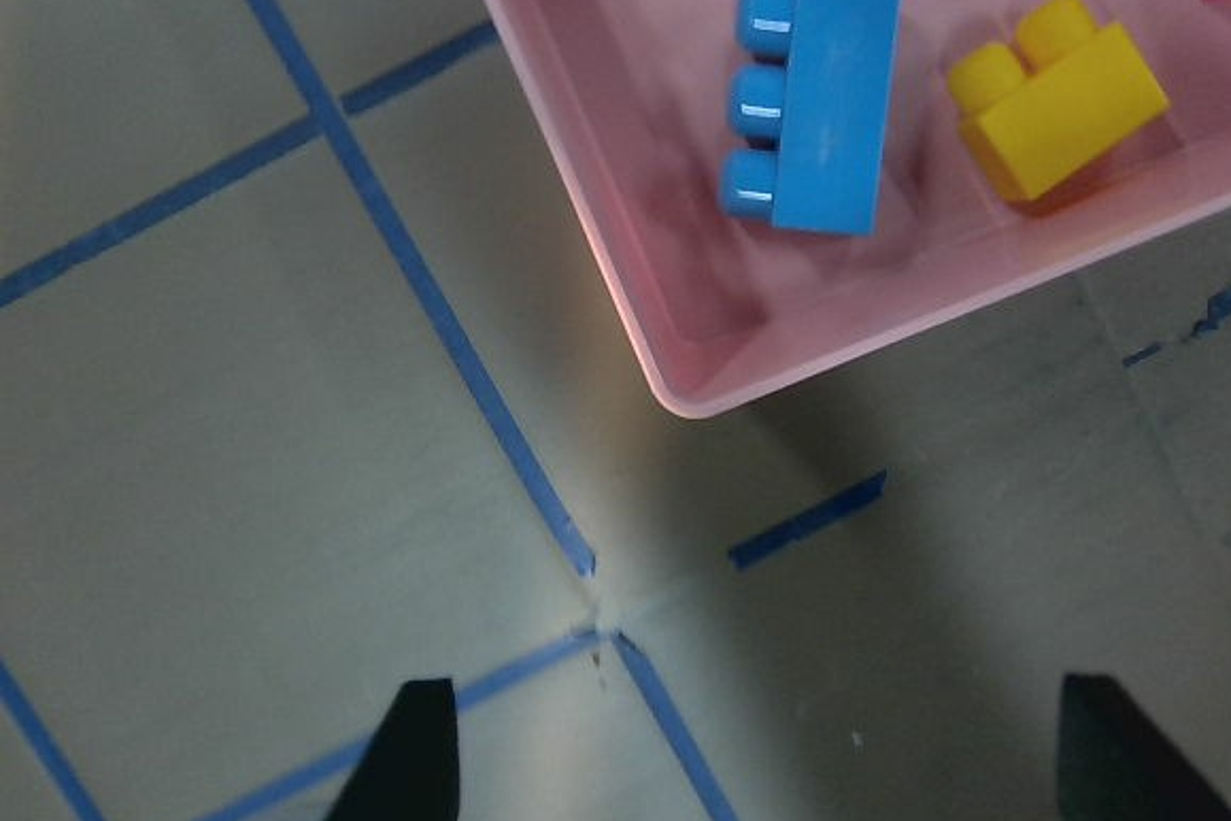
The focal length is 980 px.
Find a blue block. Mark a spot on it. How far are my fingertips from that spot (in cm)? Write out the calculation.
Where the fingertips would meet: pixel (762, 686), depth ~ 16.0 cm
Blue block: pixel (815, 107), depth ~ 37.3 cm
Ahead = object depth - fingertip depth = 37.3 - 16.0 = 21.3 cm
Right of the fingertips ~ 3.6 cm
Down from the fingertips ~ -14.2 cm
Straight-line distance = sqrt(ahead**2 + right**2 + down**2) = sqrt(21.3**2 + 3.6**2 + (-14.2)**2) = 25.9 cm
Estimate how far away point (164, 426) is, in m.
0.417
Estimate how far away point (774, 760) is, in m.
0.436
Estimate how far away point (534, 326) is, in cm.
41.5
